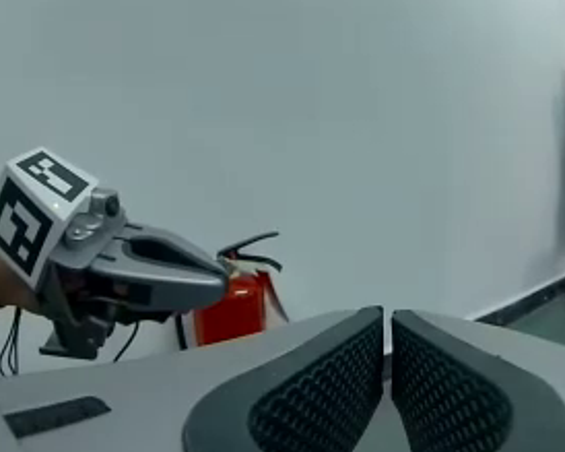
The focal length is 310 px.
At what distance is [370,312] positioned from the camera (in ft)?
0.36

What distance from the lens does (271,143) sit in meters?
0.66

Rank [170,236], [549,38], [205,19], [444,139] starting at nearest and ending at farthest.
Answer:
[170,236] < [205,19] < [444,139] < [549,38]

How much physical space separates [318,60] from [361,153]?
0.25m

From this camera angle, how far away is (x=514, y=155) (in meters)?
0.90

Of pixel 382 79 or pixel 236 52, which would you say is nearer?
pixel 236 52

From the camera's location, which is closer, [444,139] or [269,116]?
[269,116]

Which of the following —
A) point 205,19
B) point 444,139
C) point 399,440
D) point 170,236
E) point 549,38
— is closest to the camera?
point 170,236

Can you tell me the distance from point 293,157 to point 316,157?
54 mm

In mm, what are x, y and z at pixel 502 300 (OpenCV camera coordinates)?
(809, 329, 1011)

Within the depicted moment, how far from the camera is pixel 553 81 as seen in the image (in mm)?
928

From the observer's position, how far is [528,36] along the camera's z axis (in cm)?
83.6

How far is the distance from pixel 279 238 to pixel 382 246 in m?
0.28

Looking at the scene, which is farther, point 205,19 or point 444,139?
point 444,139

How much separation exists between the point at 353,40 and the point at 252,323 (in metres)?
0.66

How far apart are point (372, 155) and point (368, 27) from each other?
335mm

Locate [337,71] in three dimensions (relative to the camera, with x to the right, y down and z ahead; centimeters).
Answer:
(11.4, -36.0, 66.7)

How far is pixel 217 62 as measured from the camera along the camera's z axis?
59.8 cm

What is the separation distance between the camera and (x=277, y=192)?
68.8 cm

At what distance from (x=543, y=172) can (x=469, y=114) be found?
21.81 inches

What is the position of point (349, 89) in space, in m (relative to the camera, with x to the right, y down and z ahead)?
(0.148, -0.322, 0.683)

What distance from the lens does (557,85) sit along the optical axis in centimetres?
94.4

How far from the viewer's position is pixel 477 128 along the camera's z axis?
0.82m
